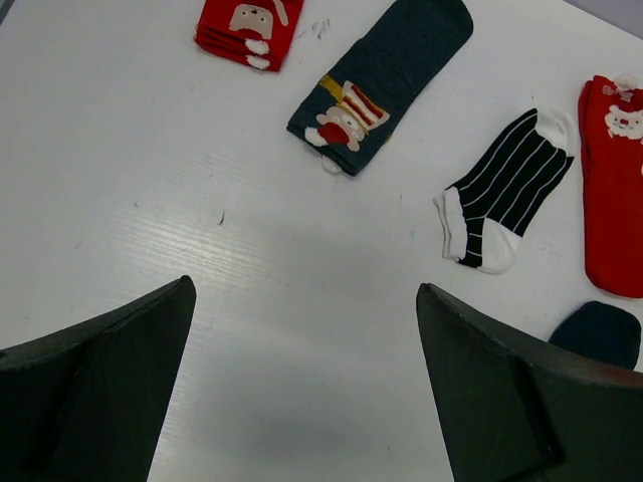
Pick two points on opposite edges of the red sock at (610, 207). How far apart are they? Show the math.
Actual size ≈ 23.5 cm
Edge pixels: (610, 81), (610, 292)
Apparent size = 292 - 81 = 211 px
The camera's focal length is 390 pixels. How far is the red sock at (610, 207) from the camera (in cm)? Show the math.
Distance = focal length · actual size / apparent size = 390 · 23.5 / 211 = 43.4 cm
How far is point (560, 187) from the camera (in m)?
0.418
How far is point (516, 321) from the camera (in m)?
0.381
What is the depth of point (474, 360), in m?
0.094
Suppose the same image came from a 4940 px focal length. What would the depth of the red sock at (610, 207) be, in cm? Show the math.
Distance = focal length · actual size / apparent size = 4940 · 23.5 / 211 = 550.2 cm
